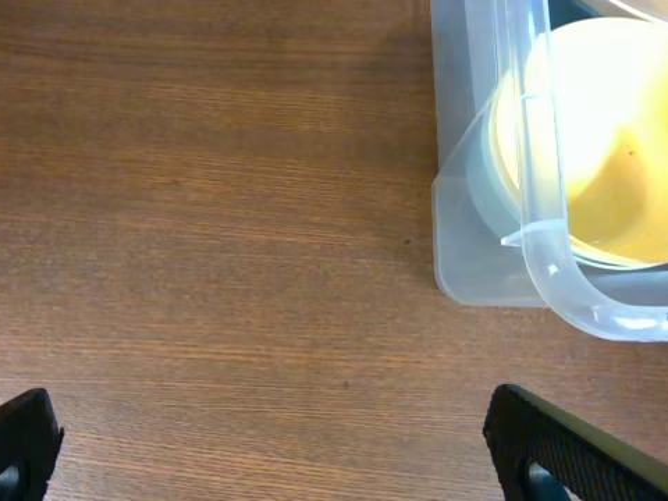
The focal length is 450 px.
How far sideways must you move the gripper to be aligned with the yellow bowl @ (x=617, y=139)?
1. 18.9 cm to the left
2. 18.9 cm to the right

2. 18.9 cm to the right

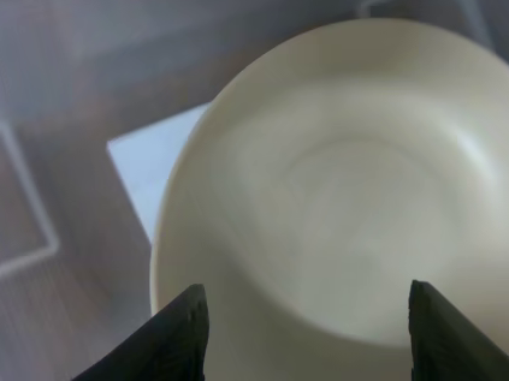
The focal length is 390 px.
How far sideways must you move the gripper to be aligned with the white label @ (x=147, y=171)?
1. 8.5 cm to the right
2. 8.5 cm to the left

2. 8.5 cm to the left

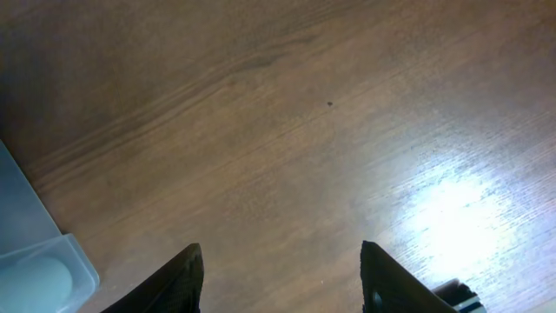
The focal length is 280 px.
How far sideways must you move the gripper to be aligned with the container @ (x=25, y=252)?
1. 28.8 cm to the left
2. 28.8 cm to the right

1. 28.8 cm to the left

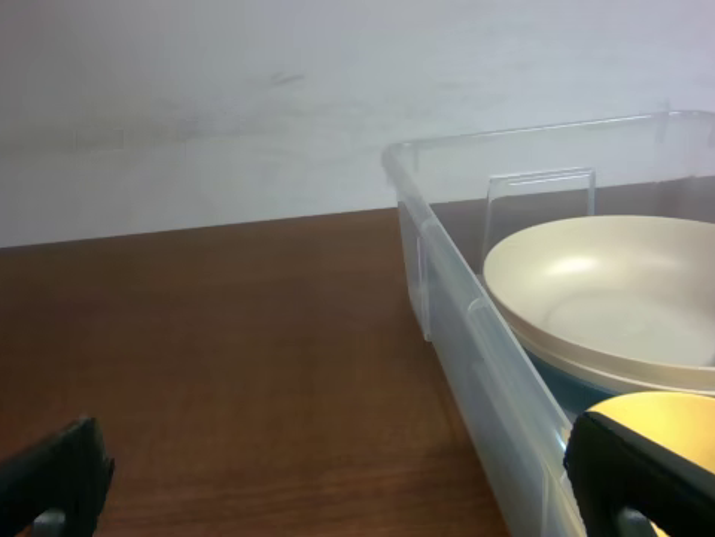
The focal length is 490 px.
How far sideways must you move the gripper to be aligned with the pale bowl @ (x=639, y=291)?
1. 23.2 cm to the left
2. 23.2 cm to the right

2. 23.2 cm to the right

